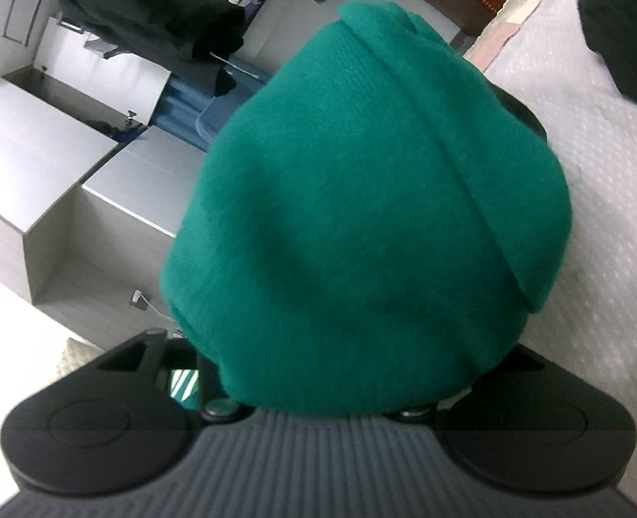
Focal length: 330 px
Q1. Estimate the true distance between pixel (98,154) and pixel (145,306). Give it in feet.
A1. 2.3

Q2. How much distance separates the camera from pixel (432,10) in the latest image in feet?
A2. 4.9

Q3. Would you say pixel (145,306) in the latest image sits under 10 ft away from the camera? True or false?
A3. True

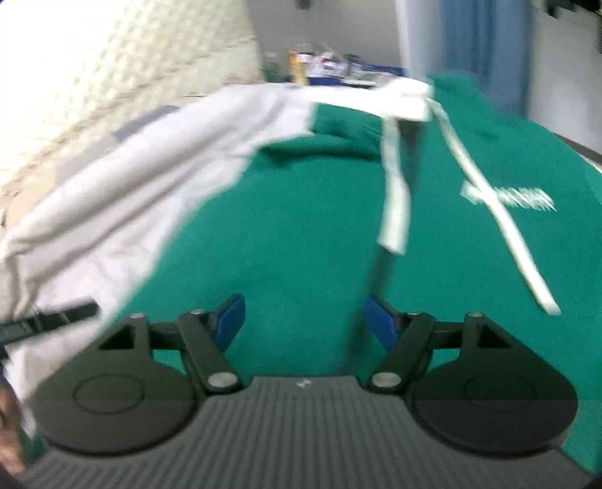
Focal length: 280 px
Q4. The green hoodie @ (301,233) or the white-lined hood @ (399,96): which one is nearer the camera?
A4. green hoodie

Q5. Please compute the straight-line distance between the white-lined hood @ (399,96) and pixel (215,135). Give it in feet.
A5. 1.1

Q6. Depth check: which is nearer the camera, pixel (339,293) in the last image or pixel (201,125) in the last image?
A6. pixel (339,293) in the last image

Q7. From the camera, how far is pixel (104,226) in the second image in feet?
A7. 1.2

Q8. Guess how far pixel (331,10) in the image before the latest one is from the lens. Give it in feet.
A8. 4.9

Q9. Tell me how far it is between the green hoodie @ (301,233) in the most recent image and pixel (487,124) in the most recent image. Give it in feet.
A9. 1.0

